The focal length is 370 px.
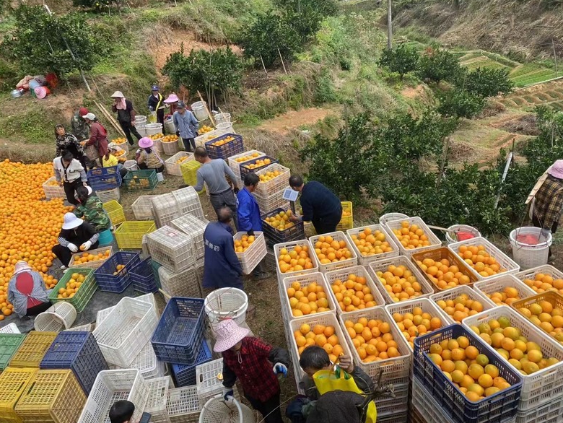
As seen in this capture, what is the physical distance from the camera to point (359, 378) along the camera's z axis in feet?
11.0

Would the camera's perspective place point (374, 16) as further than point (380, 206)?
Yes

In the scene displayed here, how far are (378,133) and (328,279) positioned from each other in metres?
7.36

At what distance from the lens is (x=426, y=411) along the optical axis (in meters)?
3.55

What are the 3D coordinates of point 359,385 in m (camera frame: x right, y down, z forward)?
(0.68, 1.54, 3.32)

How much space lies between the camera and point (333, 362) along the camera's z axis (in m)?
3.89

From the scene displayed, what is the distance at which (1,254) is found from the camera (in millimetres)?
7635

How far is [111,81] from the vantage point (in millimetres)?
14174

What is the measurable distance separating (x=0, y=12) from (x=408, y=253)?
802 inches

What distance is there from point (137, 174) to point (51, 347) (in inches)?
244

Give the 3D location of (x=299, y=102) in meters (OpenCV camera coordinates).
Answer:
(0.77, -4.78, 16.46)

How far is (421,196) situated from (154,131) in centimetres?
851

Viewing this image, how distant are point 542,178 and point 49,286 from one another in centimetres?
912

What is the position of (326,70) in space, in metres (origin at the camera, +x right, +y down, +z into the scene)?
(2.21, -6.94, 18.38)

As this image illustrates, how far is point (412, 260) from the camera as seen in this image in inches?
207

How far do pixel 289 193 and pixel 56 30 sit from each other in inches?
434

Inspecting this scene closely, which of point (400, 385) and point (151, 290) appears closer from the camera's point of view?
point (400, 385)

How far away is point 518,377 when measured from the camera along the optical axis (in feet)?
10.1

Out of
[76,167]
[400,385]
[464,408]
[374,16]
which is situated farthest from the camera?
[374,16]

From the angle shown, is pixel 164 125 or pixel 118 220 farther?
pixel 164 125

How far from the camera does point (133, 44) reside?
16.4m

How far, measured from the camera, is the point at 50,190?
9.47 metres

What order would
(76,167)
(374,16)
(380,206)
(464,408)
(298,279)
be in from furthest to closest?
(374,16)
(380,206)
(76,167)
(298,279)
(464,408)
